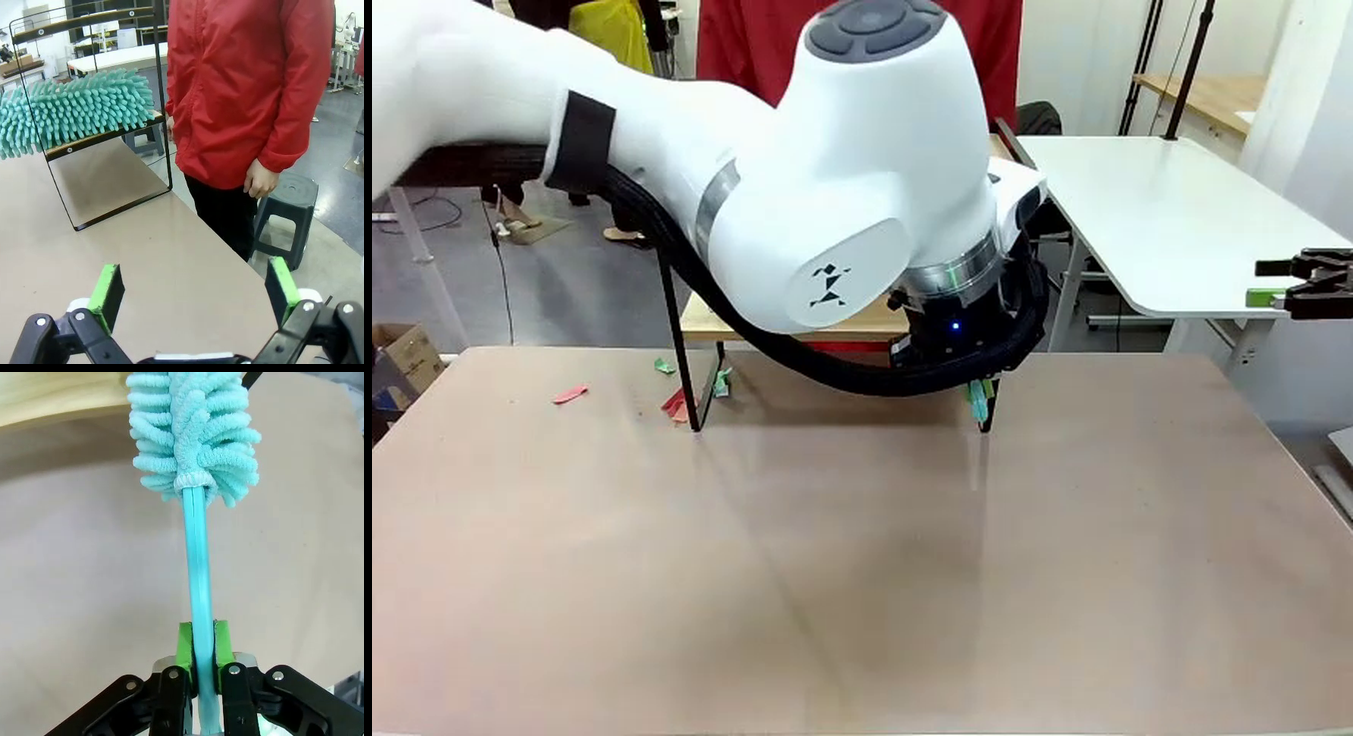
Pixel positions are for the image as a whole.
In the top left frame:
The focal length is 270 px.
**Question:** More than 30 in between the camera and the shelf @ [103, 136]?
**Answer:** no

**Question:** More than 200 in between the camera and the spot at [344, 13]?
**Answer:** no

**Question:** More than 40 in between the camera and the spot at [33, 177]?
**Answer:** no

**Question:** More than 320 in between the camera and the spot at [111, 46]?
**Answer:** no

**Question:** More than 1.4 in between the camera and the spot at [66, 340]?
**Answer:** yes

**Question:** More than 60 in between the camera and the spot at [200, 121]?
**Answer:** no

